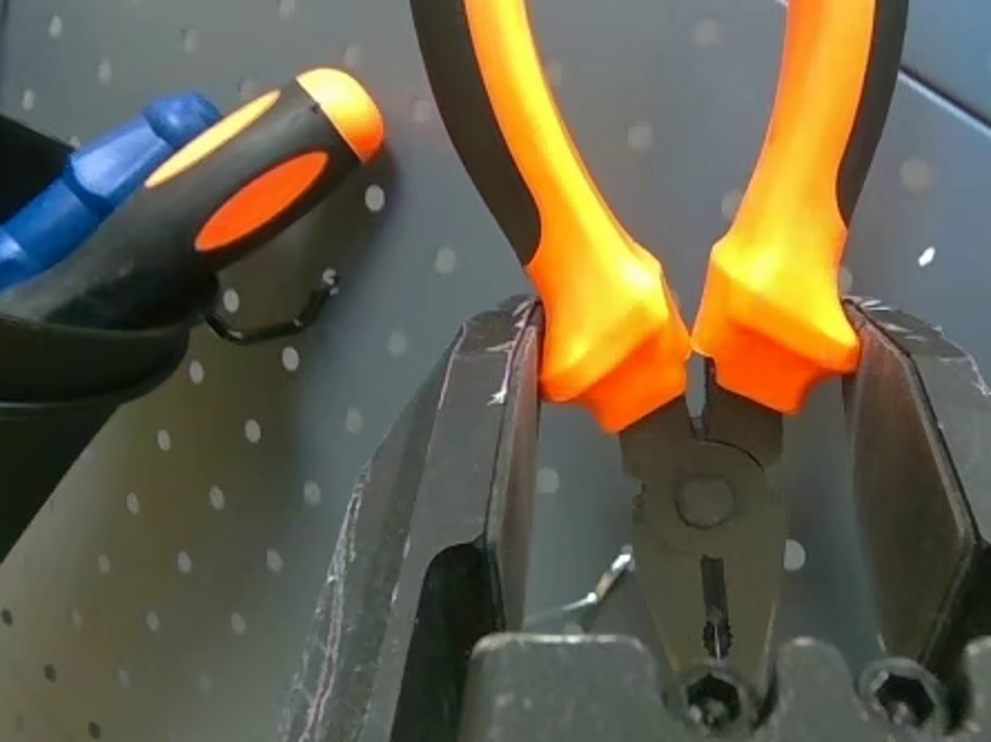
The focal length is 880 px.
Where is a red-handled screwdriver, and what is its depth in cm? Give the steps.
Location: (243, 179)
Opposite edges: (156, 171), (230, 264)
Size in the image = sqrt((230 - 156)**2 + (264 - 171)**2) = 119 px
Actual size ~ 2.3 cm
Distance = focal length * actual size / size in the image = 880 * 2.3 / 119 = 17.0 cm
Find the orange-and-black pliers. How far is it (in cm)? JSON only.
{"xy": [773, 333], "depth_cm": 11.2}
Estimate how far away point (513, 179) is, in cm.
10.3
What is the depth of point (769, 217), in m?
0.108
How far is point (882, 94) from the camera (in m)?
0.103
